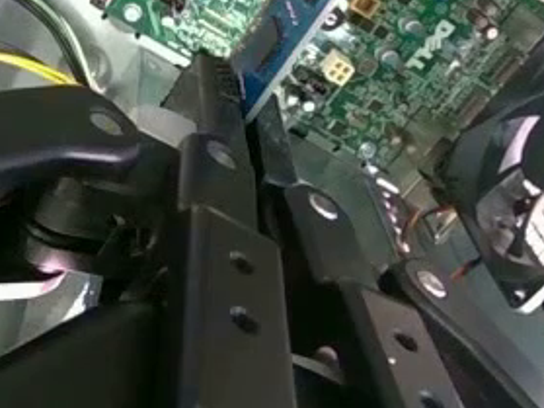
Order the surface at x=246, y=196 and the surface at x=104, y=401 by distance to the camera: which is closest? Answer: surface at x=104, y=401
I'm wondering how far the surface at x=246, y=196 is from the surface at x=117, y=118. Give it in cm. Leave out the unit. Answer: 2.4
What is the distance between the surface at x=78, y=14 and the surface at x=104, y=401, measured point to point in cm? Leave out the unit. Answer: 29.1
Report the point-to-point distance between the surface at x=533, y=399 and the surface at x=45, y=377. Give it in cm. Leave out the unit. Answer: 7.0
How far does the surface at x=45, y=377 lie from the point of view of this shot in cm? Leave out the unit. Answer: 7.5
